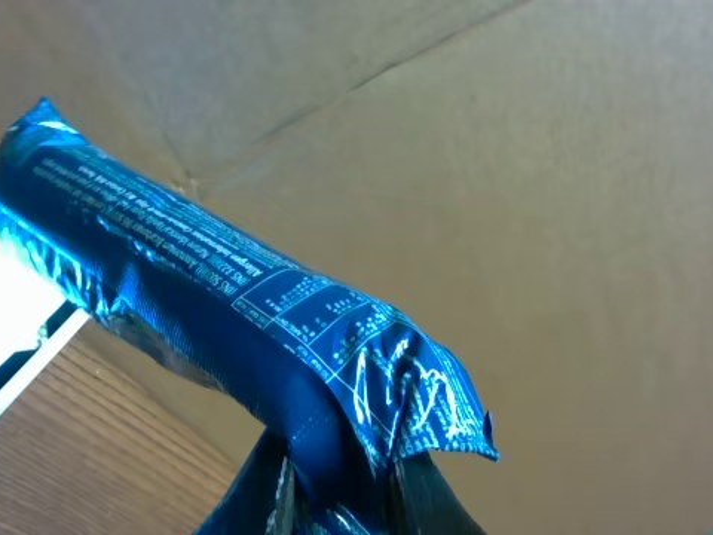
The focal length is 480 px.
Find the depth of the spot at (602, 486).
51.4 cm.
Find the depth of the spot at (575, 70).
26.8 cm.
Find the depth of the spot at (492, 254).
33.3 cm.
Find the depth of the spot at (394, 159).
28.6 cm.
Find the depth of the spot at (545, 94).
27.4 cm.
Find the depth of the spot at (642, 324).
38.2 cm.
